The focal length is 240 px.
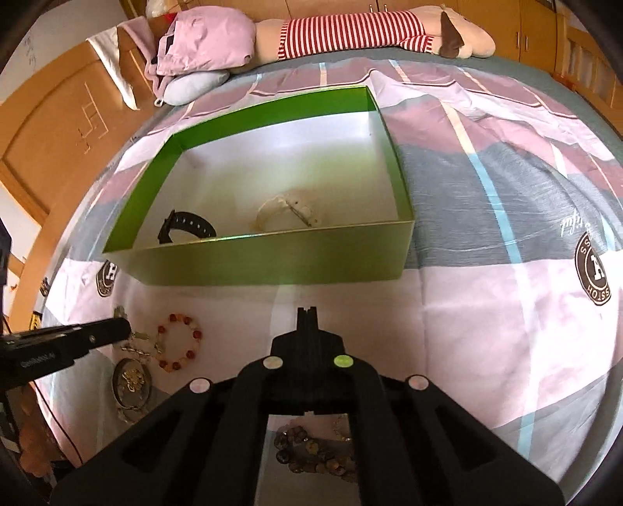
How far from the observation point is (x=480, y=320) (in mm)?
142

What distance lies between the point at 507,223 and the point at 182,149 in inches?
16.64

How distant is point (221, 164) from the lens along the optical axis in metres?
0.32

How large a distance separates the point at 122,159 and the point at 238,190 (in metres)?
0.57

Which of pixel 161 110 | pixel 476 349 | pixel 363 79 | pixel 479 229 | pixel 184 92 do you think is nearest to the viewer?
pixel 476 349

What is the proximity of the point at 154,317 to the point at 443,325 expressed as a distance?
268 mm

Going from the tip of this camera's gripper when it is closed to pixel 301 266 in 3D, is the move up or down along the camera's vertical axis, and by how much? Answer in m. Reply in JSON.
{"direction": "up", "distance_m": 0.029}

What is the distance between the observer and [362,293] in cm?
17.9

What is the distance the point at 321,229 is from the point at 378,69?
53.6cm

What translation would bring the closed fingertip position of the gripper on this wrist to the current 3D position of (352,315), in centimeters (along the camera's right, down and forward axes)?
(3.2, 0.8, 4.2)

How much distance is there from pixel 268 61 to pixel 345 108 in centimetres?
68.4

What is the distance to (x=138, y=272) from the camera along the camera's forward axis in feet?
0.66

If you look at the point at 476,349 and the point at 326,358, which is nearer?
the point at 326,358

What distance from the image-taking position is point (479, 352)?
0.13 metres

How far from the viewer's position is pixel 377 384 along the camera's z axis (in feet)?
0.21

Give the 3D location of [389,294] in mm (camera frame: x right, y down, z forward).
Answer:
(62, 30, 172)

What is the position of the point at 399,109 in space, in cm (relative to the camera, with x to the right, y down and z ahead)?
(13.8, -21.8, 29.5)

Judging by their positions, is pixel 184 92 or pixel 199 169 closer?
pixel 199 169

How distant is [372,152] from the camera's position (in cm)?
25.7

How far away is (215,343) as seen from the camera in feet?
0.60

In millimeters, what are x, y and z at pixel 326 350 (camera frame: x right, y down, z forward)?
(7, 37, 87)

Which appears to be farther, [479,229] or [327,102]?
[327,102]

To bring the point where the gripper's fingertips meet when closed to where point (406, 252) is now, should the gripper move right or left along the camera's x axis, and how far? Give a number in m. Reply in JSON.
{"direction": "right", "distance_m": 0.061}

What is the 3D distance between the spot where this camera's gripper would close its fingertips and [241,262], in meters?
0.07

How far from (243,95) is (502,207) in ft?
1.96

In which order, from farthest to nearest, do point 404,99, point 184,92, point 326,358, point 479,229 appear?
point 184,92 → point 404,99 → point 479,229 → point 326,358

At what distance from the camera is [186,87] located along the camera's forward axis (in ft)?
1.86
